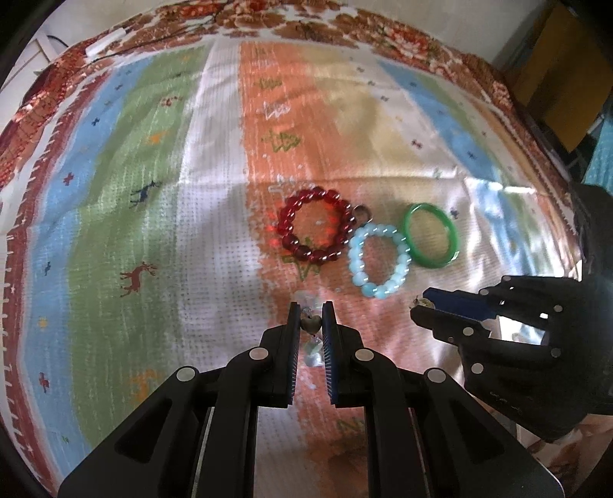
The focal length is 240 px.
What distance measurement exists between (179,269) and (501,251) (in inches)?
14.88

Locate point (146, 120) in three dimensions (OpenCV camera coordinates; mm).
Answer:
(-206, -167, 206)

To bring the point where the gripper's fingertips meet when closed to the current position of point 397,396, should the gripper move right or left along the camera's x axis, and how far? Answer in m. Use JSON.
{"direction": "right", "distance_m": 0.026}

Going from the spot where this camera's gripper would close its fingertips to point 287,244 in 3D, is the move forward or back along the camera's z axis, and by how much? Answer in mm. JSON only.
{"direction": "forward", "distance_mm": 56}

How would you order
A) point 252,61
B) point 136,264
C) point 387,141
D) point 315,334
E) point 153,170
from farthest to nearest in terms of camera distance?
point 252,61 > point 387,141 > point 153,170 > point 136,264 > point 315,334

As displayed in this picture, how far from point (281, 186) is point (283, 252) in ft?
0.215

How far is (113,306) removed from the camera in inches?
5.21

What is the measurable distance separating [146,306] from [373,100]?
1.305 feet

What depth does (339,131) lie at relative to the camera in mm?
258

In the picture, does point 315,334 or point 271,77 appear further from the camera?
point 271,77

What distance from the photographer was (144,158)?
186 mm

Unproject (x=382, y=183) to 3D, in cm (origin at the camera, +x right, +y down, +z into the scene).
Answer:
(7.8, -7.5, 23.7)

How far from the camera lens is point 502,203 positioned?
301mm

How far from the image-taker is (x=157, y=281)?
0.150 metres

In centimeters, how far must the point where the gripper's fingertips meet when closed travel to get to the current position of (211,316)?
7.4

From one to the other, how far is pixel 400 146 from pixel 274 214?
0.196 meters

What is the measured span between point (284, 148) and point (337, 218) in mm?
97

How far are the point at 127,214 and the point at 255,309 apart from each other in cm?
14.5

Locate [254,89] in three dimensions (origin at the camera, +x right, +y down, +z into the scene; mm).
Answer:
(-78, -229, 264)

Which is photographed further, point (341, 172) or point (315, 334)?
point (341, 172)

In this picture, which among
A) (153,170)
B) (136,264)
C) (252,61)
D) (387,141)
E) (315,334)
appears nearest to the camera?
(315,334)

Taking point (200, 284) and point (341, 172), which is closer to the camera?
point (200, 284)

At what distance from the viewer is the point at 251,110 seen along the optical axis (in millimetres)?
245

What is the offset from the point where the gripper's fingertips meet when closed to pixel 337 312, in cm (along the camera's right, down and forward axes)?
(2.1, 1.0, 4.6)

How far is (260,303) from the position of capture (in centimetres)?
16.5

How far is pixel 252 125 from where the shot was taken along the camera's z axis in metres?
0.234

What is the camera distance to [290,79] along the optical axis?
290 millimetres
